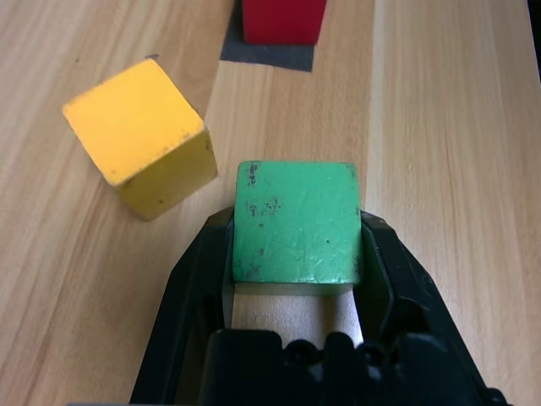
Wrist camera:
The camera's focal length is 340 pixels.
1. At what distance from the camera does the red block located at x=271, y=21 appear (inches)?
About 6.5 inches.
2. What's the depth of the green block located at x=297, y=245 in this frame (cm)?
Looks like 9.8 centimetres.
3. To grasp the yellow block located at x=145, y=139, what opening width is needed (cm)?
My estimate is 3.7 centimetres.
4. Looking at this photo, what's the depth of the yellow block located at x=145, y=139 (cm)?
About 11.2 centimetres.
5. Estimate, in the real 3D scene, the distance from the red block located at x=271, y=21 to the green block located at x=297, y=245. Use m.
They're about 0.123 metres apart.
